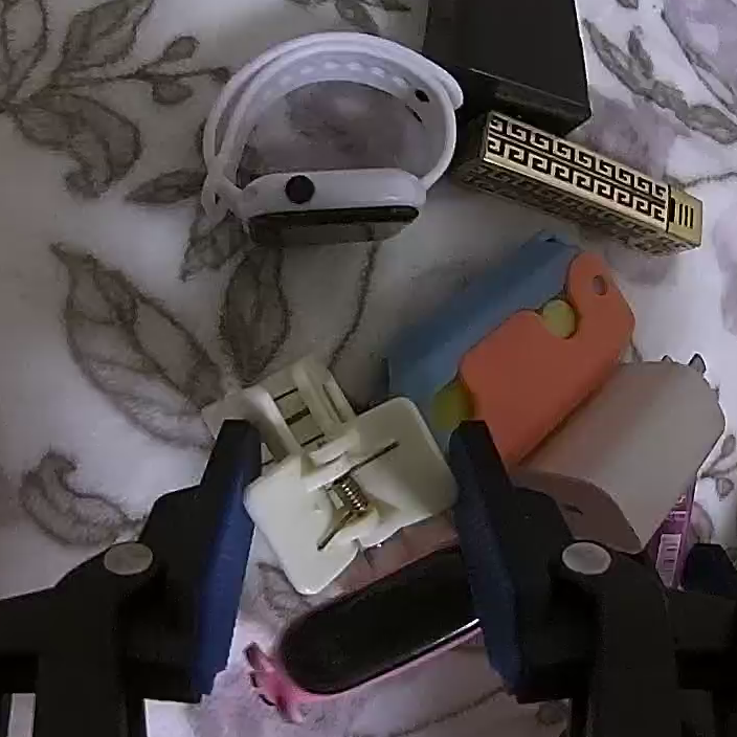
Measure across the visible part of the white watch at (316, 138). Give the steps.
Physical size: about 5.5 cm
Edge pixels: (203, 134), (454, 143)
Size in the image = sqrt((454 - 203)^2 + (143 - 134)^2) = 251 px
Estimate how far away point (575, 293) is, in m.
0.151
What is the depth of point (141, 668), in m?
0.063
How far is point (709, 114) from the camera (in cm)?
20.6
